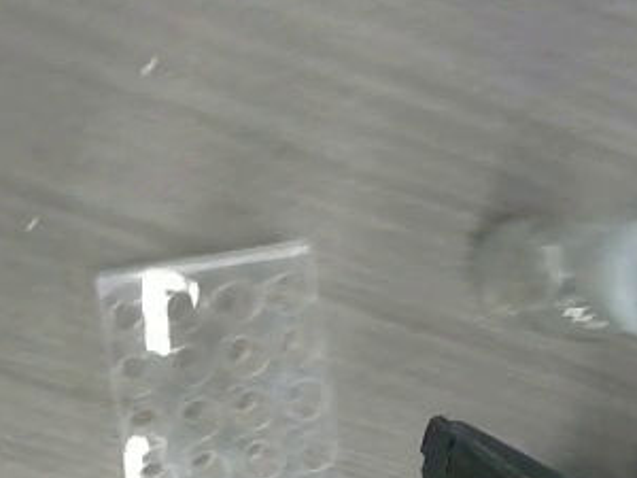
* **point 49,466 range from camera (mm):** 299
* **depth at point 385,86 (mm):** 338
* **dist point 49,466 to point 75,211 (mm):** 97
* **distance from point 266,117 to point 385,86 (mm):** 49
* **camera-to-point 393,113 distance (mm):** 339
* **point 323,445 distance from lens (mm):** 327
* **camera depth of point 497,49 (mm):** 351
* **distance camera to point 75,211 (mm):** 305
